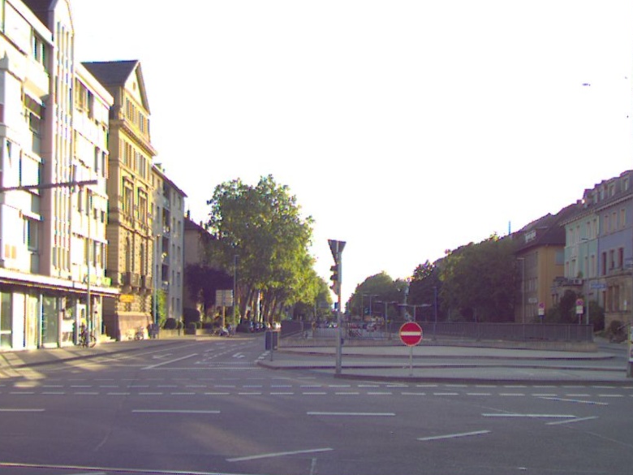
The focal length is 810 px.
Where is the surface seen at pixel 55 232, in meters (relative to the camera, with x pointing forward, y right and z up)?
(43.06, -14.28, 0.26)

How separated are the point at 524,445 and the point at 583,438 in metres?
1.21

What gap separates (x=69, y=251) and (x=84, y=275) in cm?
167

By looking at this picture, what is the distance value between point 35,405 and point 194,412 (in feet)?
9.46

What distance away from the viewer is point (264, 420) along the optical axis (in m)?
11.8

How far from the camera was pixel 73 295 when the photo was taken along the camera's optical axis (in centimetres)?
4845

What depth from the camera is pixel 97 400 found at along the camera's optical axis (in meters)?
14.3

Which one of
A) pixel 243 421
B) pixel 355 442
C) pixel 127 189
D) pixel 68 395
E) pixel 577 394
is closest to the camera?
pixel 355 442

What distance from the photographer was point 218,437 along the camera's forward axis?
32.3 feet

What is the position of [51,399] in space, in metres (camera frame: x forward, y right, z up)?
(14.52, -4.97, -2.90)

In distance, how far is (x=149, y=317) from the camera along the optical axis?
224 feet

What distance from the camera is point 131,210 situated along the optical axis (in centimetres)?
6369

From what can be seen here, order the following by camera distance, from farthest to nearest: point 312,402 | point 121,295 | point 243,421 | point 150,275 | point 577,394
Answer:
point 150,275 → point 121,295 → point 577,394 → point 312,402 → point 243,421

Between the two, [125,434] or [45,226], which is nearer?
[125,434]

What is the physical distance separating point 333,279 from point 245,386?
21.7 feet

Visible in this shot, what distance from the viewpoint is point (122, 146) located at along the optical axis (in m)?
61.0

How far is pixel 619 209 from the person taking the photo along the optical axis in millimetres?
80118

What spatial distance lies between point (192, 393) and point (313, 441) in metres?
6.71

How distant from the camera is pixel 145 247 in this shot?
68.3 meters

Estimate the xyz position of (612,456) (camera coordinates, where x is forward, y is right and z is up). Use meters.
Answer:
(9.27, 3.33, -2.40)

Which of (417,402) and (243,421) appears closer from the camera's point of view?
(243,421)

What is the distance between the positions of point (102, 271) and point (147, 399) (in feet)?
134

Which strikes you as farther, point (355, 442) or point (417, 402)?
point (417, 402)
